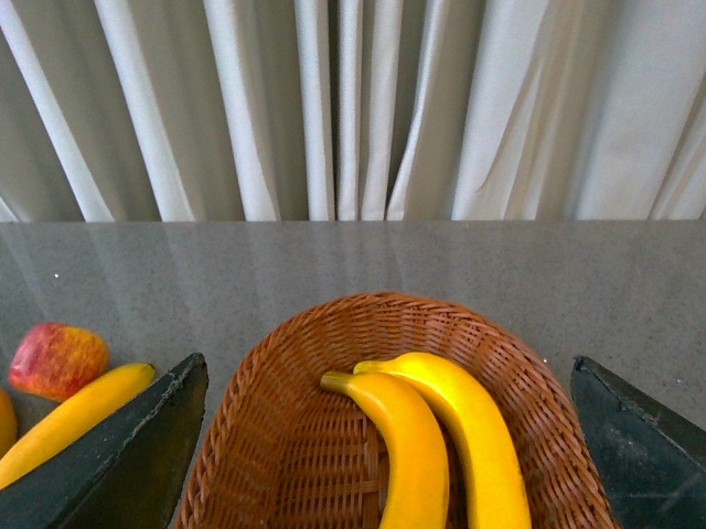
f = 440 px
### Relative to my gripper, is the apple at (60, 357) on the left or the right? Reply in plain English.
In this image, the apple at (60, 357) sits on the gripper's left.

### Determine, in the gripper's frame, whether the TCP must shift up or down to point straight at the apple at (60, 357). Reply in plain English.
In the gripper frame, the vertical direction toward the apple at (60, 357) is down.

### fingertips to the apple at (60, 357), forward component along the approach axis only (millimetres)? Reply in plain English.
To be level with the apple at (60, 357), the gripper must still advance 195 mm.

